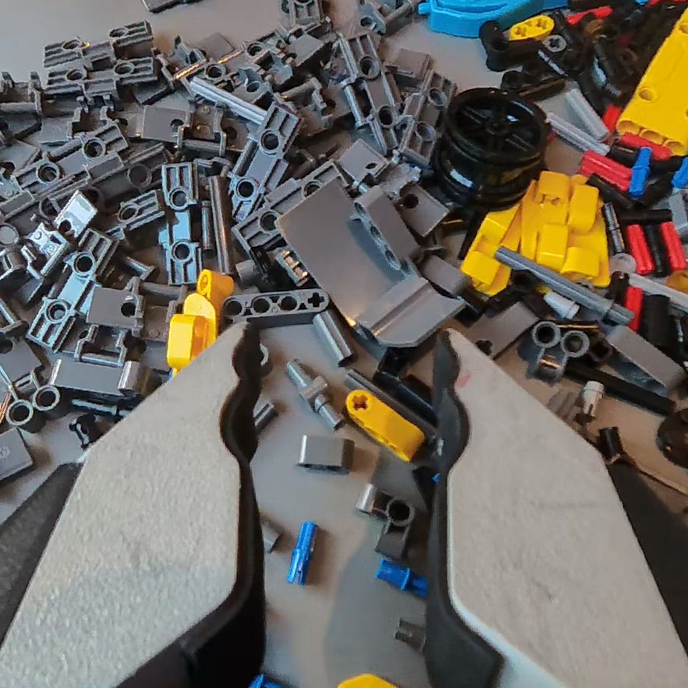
Let me know whether the black wheel at pixel (491, 147) is farther from the camera than 10 centimetres.
Answer: Yes
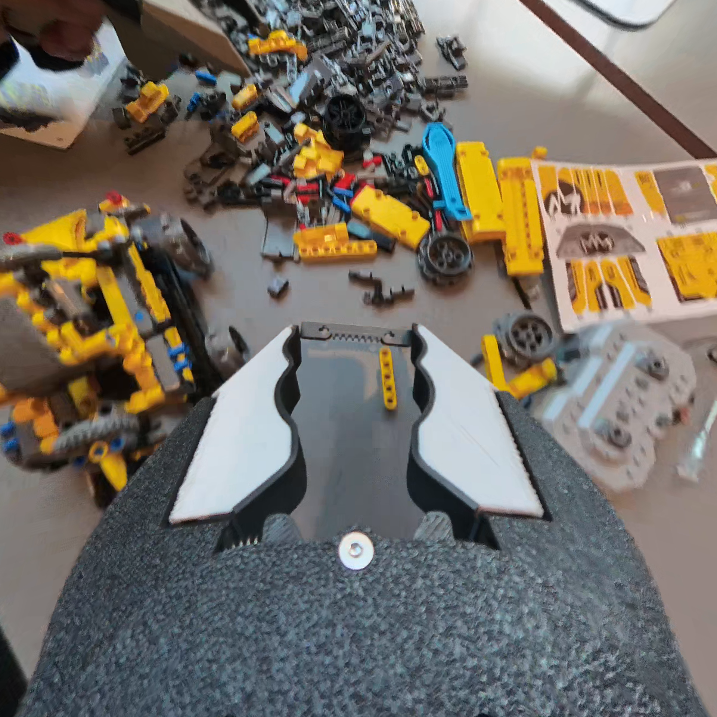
Let me know whether the sticker sheet at pixel (636, 236) is farther from the camera than 10 centimetres.
Answer: Yes
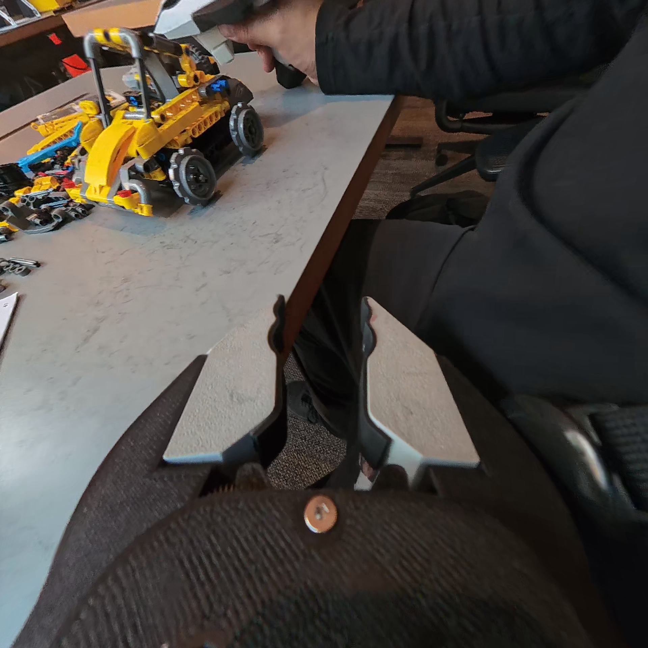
Let me know whether the grey table at pixel (158, 333) is farther from the camera than 30 centimetres.
Answer: No
